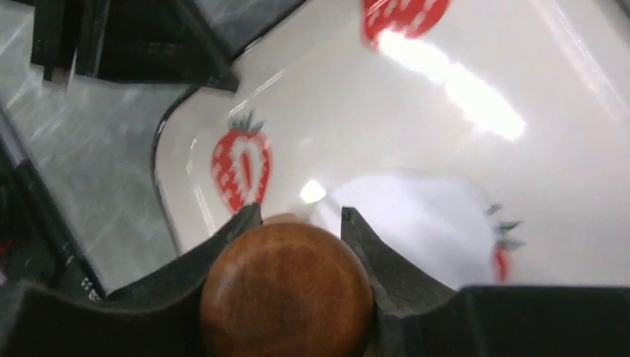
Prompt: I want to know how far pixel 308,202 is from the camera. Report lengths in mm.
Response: 244 millimeters

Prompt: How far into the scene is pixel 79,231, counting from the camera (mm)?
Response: 354 millimeters

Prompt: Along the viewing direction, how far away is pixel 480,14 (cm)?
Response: 19.8 centimeters

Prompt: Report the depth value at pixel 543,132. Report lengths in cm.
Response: 18.6 centimeters

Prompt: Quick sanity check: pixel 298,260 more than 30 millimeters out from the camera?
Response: yes

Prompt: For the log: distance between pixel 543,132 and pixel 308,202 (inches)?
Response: 4.9 inches

